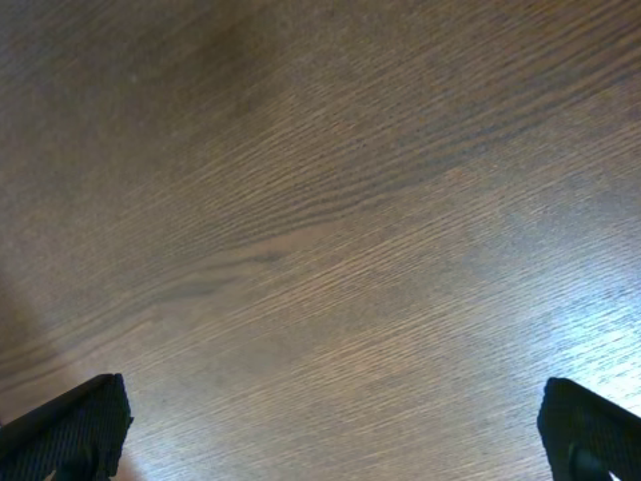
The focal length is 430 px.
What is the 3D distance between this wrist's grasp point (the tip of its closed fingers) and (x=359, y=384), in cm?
19.4

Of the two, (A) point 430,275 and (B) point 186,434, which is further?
(B) point 186,434

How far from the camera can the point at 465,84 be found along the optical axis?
23.5 cm

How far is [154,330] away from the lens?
301 mm

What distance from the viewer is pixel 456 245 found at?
0.251m

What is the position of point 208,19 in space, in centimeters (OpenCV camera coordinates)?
(-6.6, -13.1, 25.6)

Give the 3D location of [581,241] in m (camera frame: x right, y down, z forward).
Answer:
(0.146, 0.000, 0.238)

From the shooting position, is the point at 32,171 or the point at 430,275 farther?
the point at 32,171

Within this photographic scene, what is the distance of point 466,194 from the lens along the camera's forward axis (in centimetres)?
24.5

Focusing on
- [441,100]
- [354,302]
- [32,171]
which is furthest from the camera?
[32,171]

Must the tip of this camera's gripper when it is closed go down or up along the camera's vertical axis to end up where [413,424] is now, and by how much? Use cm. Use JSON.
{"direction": "down", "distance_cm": 8.3}

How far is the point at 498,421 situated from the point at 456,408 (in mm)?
27

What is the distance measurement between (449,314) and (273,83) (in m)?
0.173

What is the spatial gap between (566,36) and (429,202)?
0.363ft

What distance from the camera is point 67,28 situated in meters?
0.274

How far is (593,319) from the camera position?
0.800ft

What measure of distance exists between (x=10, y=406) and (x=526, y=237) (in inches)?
15.43

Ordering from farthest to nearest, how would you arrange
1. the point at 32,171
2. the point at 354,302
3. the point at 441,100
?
the point at 32,171
the point at 354,302
the point at 441,100

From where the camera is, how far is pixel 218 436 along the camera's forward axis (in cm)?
30.6

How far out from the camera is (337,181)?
25.8 cm

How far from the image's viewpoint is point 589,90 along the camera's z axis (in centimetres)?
22.4

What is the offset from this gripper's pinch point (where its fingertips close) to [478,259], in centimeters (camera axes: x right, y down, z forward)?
(9.0, -2.3, 15.5)

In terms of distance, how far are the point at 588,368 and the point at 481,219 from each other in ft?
0.356

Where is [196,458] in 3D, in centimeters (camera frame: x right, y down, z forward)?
(-8.9, 15.7, 31.3)

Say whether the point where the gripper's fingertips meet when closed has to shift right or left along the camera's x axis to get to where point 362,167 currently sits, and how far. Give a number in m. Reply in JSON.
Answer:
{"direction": "right", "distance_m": 0.023}

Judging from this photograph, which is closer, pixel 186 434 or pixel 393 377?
pixel 393 377

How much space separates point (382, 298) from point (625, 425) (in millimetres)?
198
